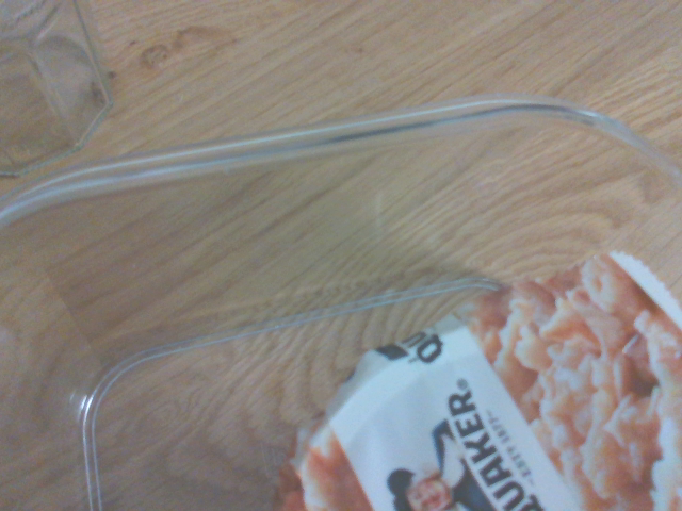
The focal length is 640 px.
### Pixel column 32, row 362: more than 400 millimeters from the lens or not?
no

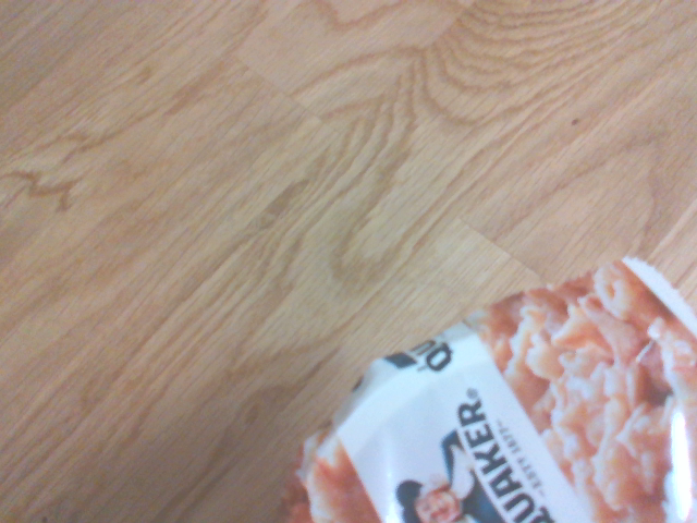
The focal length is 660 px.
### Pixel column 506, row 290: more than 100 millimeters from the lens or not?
yes

